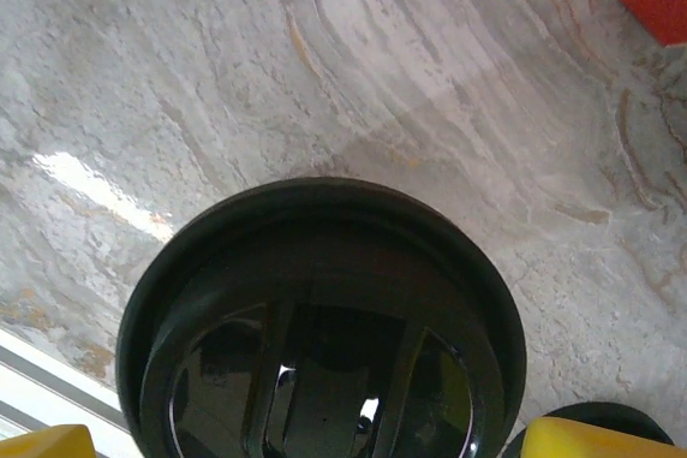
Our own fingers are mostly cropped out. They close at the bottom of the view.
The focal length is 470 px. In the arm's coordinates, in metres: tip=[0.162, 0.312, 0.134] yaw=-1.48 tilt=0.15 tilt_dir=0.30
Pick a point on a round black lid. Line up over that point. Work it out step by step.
Round black lid: pixel (321, 386)
Where the gripper would land: (309, 443)
Gap right in the picture ≈ 0.002 m
Gap up in the picture ≈ 0.015 m
Picture right, in the arm's axes = (cos(yaw), sin(yaw)) = (cos(-1.48), sin(-1.48)) = (0.091, -0.996)
Picture up, in the arm's axes = (-sin(yaw), cos(yaw)) = (0.996, 0.091)
Move = gap right * picture right + gap up * picture up = 0.002 * (0.091, -0.996) + 0.015 * (0.996, 0.091) = (0.015, -0.001) m
Goal = tip + move = (0.162, 0.312) + (0.015, -0.001) = (0.177, 0.311) m
Distance to move = sqrt(0.015^2 + (-0.001)^2) = 0.015 m
Already lined up (within 0.02 m)? 0.015 < 0.02, so yes
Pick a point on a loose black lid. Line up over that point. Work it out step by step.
Loose black lid: pixel (591, 412)
Where the gripper would land: (309, 443)
Gap right in the picture ≈ 0.134 m
Gap up in the picture ≈ -0.075 m (as if seen from straight overhead; perspective puts the point's pixel above the landing spot)
Picture right, in the arm's axes = (cos(yaw), sin(yaw)) = (cos(-1.48), sin(-1.48)) = (0.091, -0.996)
Picture up, in the arm's axes = (-sin(yaw), cos(yaw)) = (0.996, 0.091)
Move = gap right * picture right + gap up * picture up = 0.134 * (0.091, -0.996) + (-0.075) * (0.996, 0.091) = (-0.063, -0.140) m
Goal = tip + move = (0.162, 0.312) + (-0.063, -0.140) = (0.099, 0.172) m
Distance to move = sqrt((-0.063)^2 + (-0.140)^2) = 0.154 m
Already lined up (within 0.02 m)? 0.154 >= 0.02, so no
